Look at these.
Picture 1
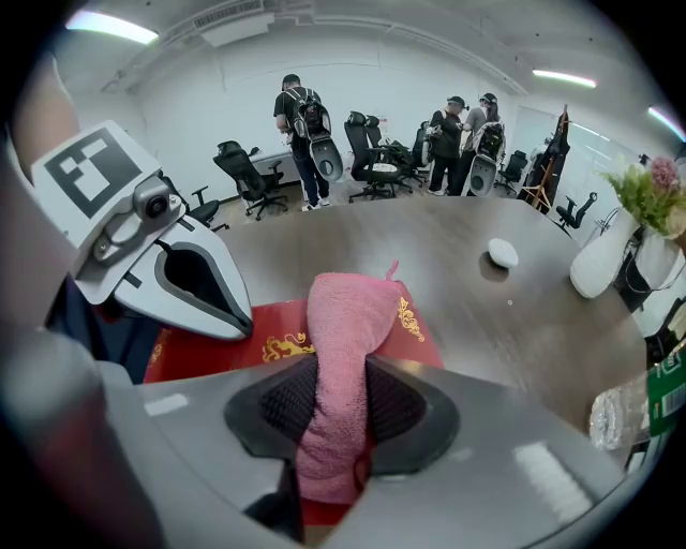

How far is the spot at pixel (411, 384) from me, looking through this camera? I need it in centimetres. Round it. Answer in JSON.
{"value_cm": 6}
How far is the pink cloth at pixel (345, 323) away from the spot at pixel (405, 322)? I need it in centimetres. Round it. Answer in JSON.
{"value_cm": 5}
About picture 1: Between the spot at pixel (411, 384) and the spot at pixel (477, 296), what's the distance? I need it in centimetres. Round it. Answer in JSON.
{"value_cm": 20}
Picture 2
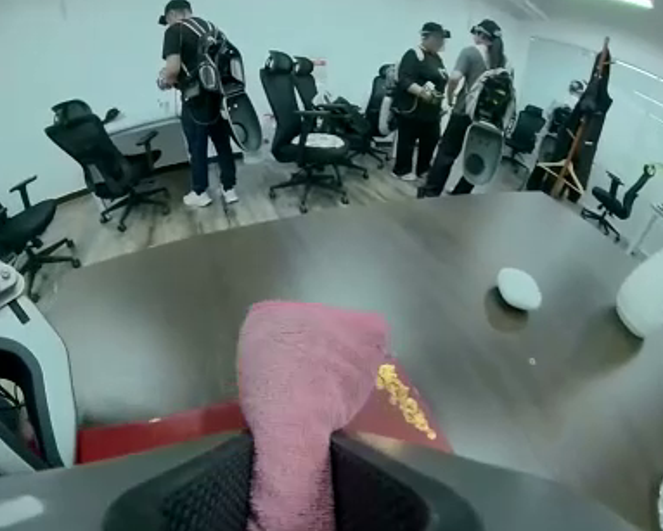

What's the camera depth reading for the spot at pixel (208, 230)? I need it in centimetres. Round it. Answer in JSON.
{"value_cm": 172}
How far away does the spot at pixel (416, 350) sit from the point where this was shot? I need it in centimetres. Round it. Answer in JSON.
{"value_cm": 24}
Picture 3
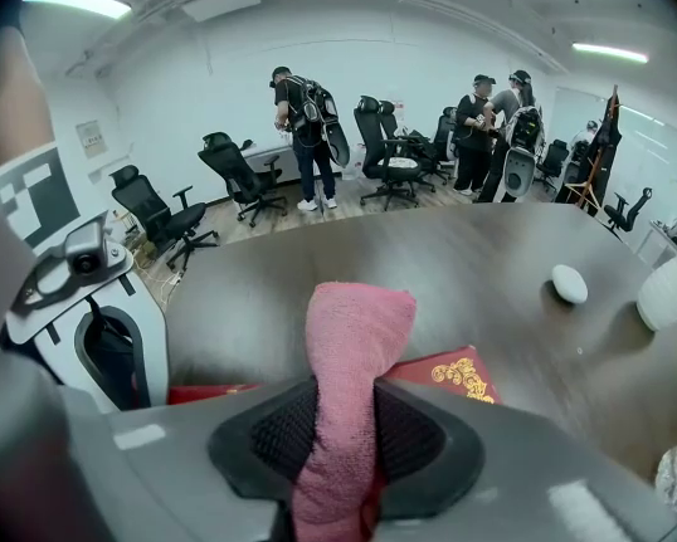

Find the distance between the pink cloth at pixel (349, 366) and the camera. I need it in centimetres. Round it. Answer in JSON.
{"value_cm": 10}
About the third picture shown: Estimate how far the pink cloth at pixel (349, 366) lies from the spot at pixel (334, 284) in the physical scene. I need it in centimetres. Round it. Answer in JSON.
{"value_cm": 5}
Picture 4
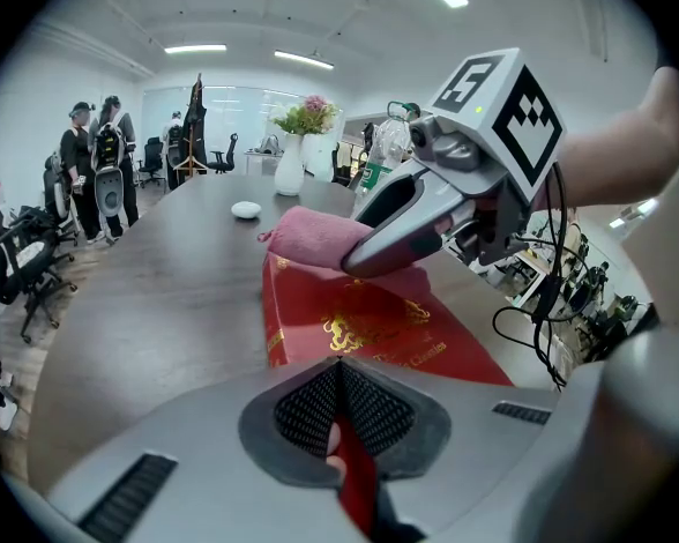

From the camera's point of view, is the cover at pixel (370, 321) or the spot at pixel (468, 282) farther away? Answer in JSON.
{"value": "spot at pixel (468, 282)"}
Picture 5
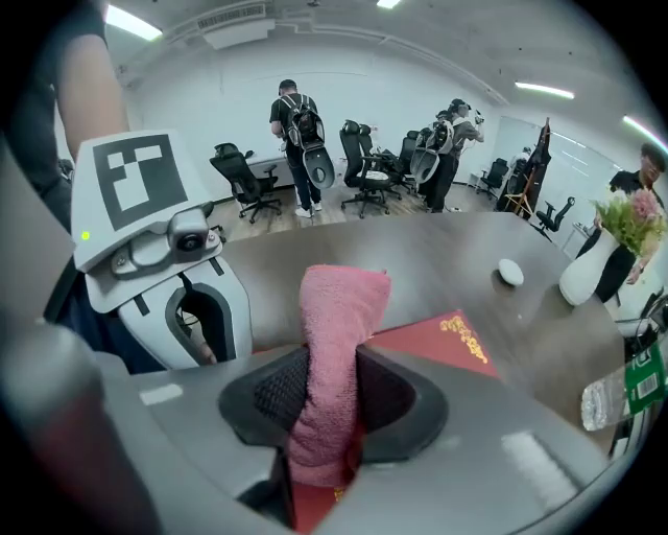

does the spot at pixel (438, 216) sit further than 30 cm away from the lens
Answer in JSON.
{"value": true}
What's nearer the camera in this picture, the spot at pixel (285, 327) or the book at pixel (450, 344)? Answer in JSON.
{"value": "book at pixel (450, 344)"}
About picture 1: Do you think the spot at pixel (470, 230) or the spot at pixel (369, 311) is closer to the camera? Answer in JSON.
{"value": "spot at pixel (369, 311)"}
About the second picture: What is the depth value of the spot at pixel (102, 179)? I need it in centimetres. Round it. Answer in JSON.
{"value_cm": 145}
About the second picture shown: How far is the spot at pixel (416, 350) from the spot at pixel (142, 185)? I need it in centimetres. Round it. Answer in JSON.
{"value_cm": 261}
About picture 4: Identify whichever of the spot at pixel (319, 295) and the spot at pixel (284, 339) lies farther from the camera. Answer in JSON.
{"value": "spot at pixel (319, 295)"}
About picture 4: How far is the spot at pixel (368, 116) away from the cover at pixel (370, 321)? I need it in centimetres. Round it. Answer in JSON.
{"value_cm": 500}
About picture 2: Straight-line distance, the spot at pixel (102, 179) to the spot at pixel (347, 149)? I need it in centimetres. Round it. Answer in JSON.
{"value_cm": 183}
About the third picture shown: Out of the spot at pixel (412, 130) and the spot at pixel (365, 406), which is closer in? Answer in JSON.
{"value": "spot at pixel (365, 406)"}
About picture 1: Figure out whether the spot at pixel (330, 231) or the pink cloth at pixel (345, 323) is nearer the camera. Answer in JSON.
{"value": "pink cloth at pixel (345, 323)"}
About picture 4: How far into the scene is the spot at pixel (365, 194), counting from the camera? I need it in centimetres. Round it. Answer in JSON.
{"value_cm": 44}
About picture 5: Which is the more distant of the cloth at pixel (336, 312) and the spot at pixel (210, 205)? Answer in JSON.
{"value": "spot at pixel (210, 205)"}
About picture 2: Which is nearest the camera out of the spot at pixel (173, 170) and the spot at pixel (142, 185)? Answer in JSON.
{"value": "spot at pixel (142, 185)"}
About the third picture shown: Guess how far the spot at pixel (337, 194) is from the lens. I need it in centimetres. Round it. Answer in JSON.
{"value_cm": 240}
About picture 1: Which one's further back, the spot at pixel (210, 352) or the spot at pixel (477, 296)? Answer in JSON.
{"value": "spot at pixel (477, 296)"}
